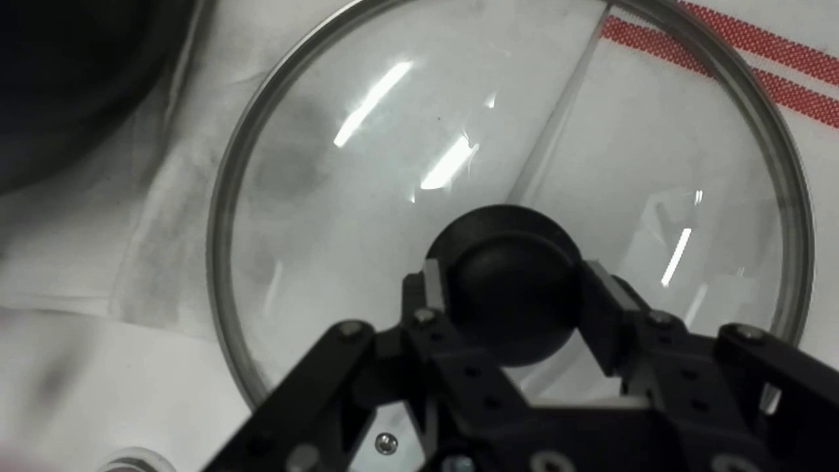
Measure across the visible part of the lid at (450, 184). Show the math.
Physical span: about 24.0 cm
Edge pixels: (213, 212), (793, 145)
Span in the image = sqrt((793 - 213)^2 + (212 - 145)^2) = 584 px
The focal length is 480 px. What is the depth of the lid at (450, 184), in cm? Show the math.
Distance = focal length * physical span / span in the image = 480 * 24.0 / 584 = 19.7 cm
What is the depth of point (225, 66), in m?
0.206
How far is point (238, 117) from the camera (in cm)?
20.8
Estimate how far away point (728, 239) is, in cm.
20.3
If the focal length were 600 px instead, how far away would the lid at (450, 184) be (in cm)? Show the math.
Distance = focal length * physical span / span in the image = 600 * 24.0 / 584 = 24.7 cm
